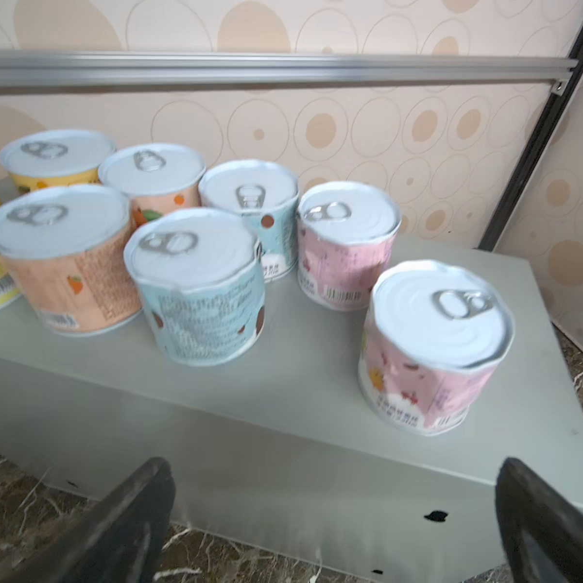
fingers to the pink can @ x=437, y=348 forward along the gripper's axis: 2.6 in
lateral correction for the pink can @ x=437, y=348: right
